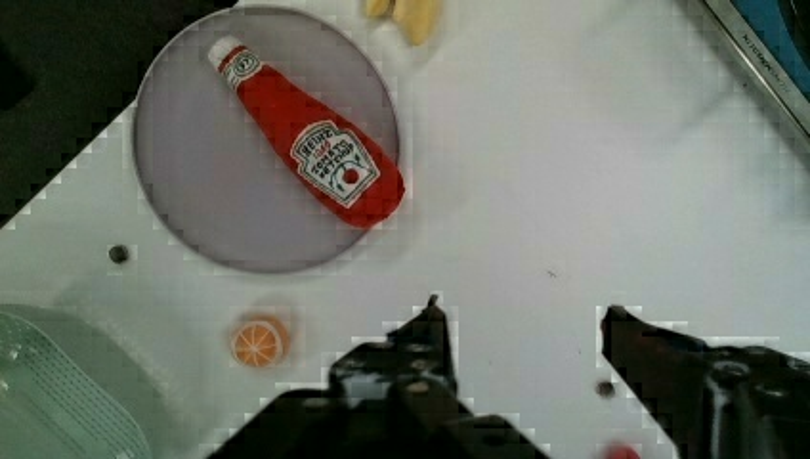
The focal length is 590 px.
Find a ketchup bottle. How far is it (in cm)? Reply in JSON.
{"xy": [310, 159], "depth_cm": 50.8}
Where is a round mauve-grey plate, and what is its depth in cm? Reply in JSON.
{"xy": [182, 192], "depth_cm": 57.6}
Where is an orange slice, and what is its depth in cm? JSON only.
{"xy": [258, 341], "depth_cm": 54.8}
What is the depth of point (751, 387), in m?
0.115
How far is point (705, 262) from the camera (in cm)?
57.2
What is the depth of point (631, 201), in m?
0.577
